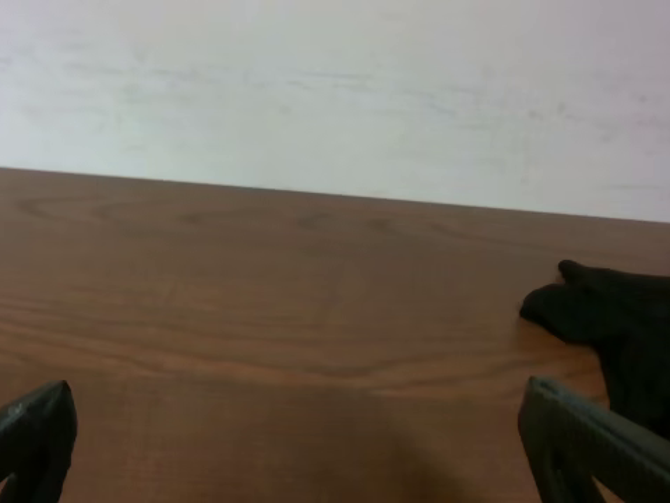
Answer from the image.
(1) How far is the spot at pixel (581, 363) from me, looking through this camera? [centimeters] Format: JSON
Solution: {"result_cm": 38.1}
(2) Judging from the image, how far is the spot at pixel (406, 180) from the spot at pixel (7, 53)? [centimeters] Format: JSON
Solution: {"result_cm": 51.4}
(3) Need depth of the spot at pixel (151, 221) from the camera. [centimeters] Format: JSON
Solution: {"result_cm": 49.2}
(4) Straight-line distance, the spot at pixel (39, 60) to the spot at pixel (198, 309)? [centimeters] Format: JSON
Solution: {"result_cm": 38.2}
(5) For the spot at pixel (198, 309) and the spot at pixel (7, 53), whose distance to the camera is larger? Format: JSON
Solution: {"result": "spot at pixel (7, 53)"}
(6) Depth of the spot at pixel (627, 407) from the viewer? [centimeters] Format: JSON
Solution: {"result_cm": 33.9}
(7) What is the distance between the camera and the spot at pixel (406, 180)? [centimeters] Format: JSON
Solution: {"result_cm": 61.6}
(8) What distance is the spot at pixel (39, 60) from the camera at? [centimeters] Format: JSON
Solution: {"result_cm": 50.1}
